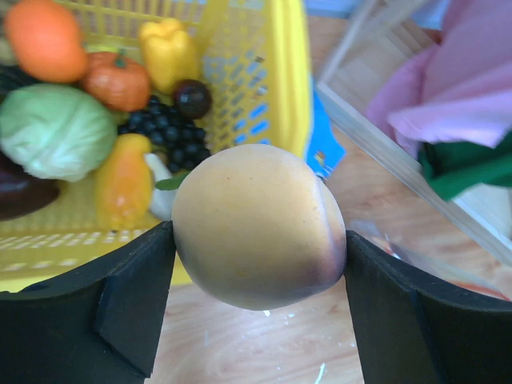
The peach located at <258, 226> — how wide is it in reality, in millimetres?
73 mm
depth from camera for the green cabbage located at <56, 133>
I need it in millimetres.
284 mm
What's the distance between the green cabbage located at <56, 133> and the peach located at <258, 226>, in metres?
0.258 m
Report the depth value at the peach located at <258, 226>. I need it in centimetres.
11.9 cm
